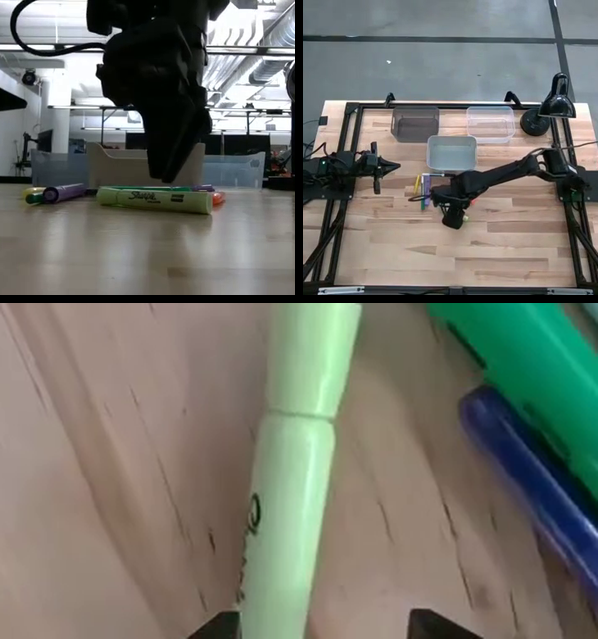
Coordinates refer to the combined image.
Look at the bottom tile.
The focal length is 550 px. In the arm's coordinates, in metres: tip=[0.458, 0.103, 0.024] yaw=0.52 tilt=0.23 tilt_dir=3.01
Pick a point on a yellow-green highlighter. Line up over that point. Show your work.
Yellow-green highlighter: pixel (291, 503)
Where the gripper would land: (342, 595)
Offset right in the image: about -0.009 m
Offset up in the image: about 0.025 m
Image right, in the arm's axes = (cos(yaw), sin(yaw)) = (cos(0.52), sin(0.52)) = (0.868, 0.497)
Image up, in the arm's axes = (-sin(yaw), cos(yaw)) = (-0.497, 0.868)
Move = offset right * image right + offset up * image up = -0.009 * (0.868, 0.497) + 0.025 * (-0.497, 0.868) = (-0.020, 0.017) m
Target = tip + move = (0.458, 0.103) + (-0.020, 0.017) = (0.438, 0.120) m
Distance to move = sqrt((-0.020)^2 + 0.017^2) = 0.026 m
Lined up before the move (within 0.02 m)? 0.026 >= 0.02, so no
